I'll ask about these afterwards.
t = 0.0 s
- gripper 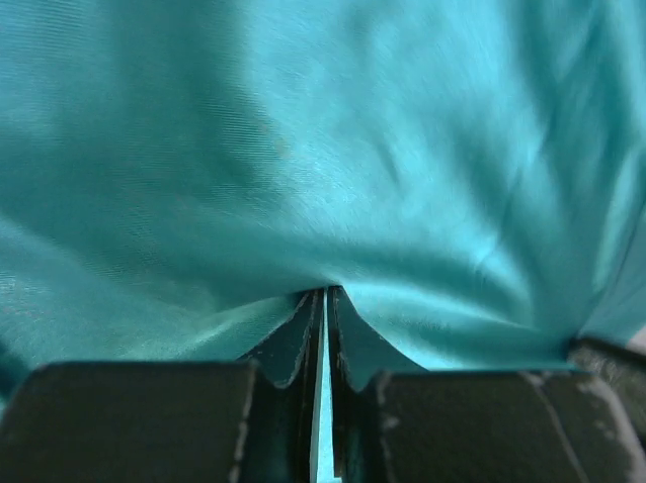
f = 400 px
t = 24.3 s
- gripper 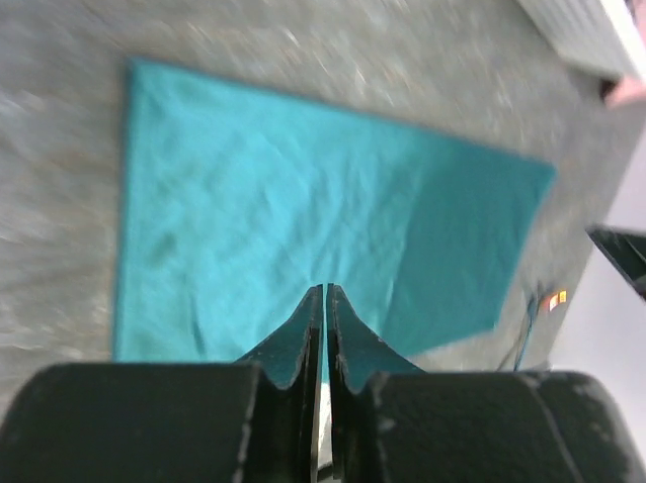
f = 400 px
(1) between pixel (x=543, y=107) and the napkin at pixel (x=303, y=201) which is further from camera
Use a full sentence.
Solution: For pixel (x=543, y=107) versus the napkin at pixel (x=303, y=201), the deeper object is pixel (x=543, y=107).
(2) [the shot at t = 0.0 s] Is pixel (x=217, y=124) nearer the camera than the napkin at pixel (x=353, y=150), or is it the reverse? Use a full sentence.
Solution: Of the two, pixel (x=217, y=124) and the napkin at pixel (x=353, y=150), the one nearest the camera is pixel (x=217, y=124).
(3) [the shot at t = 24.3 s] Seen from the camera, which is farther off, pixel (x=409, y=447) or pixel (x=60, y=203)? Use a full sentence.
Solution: Between pixel (x=409, y=447) and pixel (x=60, y=203), the more distant from the lens is pixel (x=60, y=203).
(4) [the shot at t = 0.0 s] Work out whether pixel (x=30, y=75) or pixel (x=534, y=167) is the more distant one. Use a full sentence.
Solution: Between pixel (x=30, y=75) and pixel (x=534, y=167), the one lying at greater depth is pixel (x=534, y=167).
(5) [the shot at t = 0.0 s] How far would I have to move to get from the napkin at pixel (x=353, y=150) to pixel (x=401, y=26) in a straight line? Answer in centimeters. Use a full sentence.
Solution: The straight-line distance between the napkin at pixel (x=353, y=150) and pixel (x=401, y=26) is 3.7 cm.
